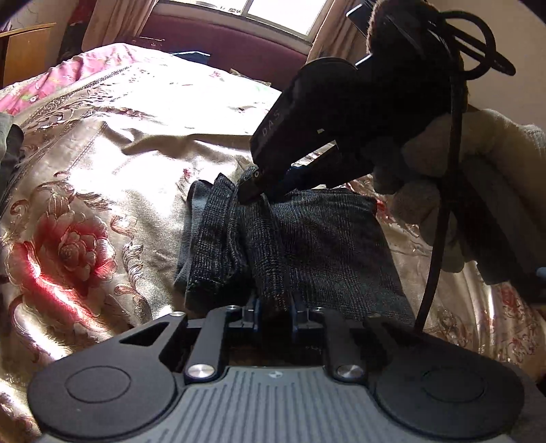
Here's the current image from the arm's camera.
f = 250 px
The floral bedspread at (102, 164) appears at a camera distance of 22 centimeters.
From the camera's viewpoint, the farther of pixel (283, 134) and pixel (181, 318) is pixel (283, 134).
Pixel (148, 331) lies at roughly 8 centimeters from the camera.
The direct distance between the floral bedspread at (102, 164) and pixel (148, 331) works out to 22 centimeters.
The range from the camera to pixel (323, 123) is 12 centimeters.
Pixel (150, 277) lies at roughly 17 centimeters from the camera.
